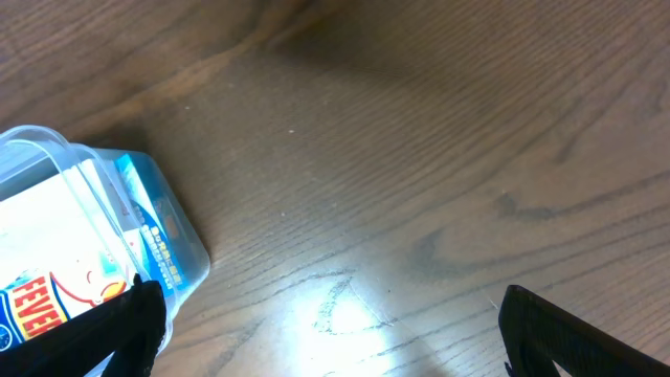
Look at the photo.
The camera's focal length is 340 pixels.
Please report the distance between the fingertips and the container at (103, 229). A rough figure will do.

approx. 7 in

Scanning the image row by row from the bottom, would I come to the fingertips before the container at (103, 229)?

yes

